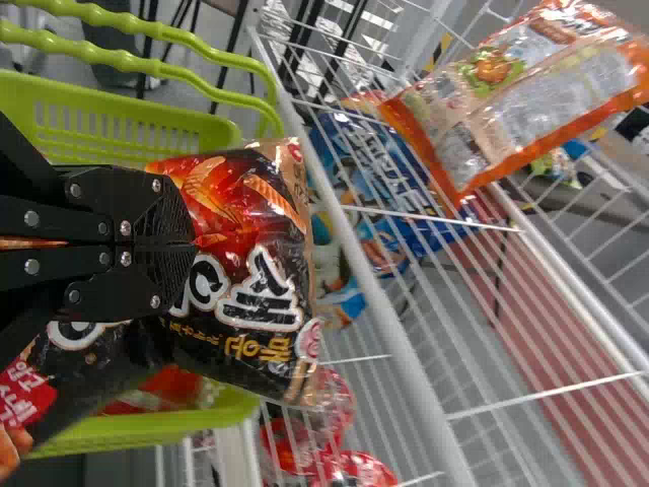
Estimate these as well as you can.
**Question:** How far back from the lens is the spot at <24, 172> (cm)?
**Answer:** 9.7 centimeters.

**Question:** For the spot at <564, 75> and the spot at <263, 210>, how much farther from the camera is the first (cm)?
**Answer:** 14.9 centimeters.

**Question:** Identify whichever of the spot at <84, 278> and the spot at <332, 458> lies farther from the camera.
**Answer:** The spot at <332, 458>.

